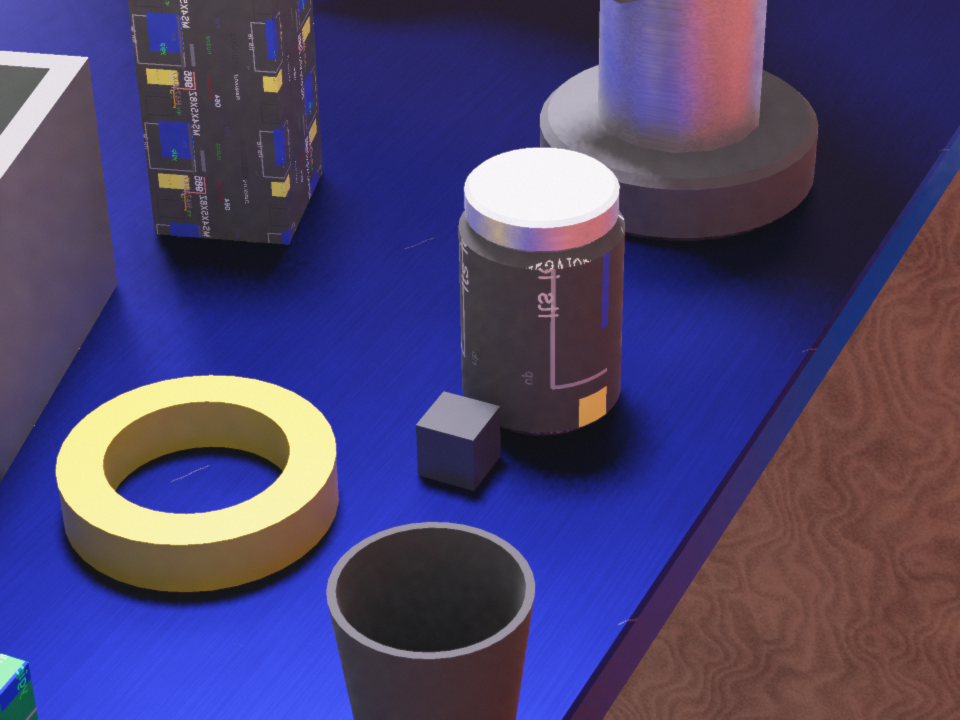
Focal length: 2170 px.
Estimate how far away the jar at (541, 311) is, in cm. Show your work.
Actual span ≈ 12.1 cm
Edges: (541, 148), (541, 434)
Span in the image = 434 - 148 = 286 px
Distance = focal length · actual span / span in the image = 2170 · 12.1 / 286 = 91.8 cm
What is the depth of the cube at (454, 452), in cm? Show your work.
Actual span ≈ 3.6 cm
Edges: (446, 482), (469, 398)
Span in the image = √((469 - 446)² + (482 - 398)²) = 87 px
Distance = focal length · actual span / span in the image = 2170 · 3.6 / 87 = 89.8 cm
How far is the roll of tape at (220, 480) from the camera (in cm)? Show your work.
Actual span ≈ 11.1 cm
Edges: (61, 505), (336, 462)
Span in the image = √((336 - 61)² + (505 - 462)²) = 278 px
Distance = focal length · actual span / span in the image = 2170 · 11.1 / 278 = 86.6 cm
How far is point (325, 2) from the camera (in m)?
1.289
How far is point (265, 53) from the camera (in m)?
1.004
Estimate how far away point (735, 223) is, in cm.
105.6
